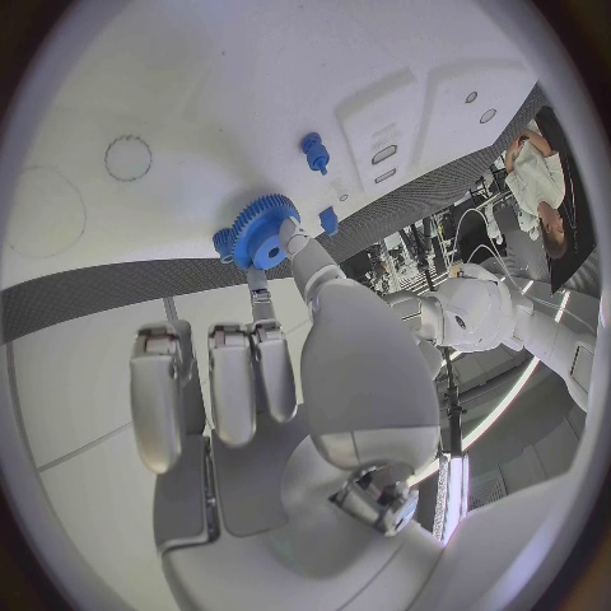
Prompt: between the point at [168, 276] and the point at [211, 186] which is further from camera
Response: The point at [168, 276].

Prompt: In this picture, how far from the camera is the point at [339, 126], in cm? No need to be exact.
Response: About 9cm.

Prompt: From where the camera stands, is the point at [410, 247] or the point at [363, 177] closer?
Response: The point at [363, 177].

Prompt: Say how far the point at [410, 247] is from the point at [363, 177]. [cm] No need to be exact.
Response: About 68cm.

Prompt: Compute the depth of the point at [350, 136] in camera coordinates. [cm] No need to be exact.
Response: About 10cm.

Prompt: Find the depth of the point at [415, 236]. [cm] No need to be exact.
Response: About 67cm.

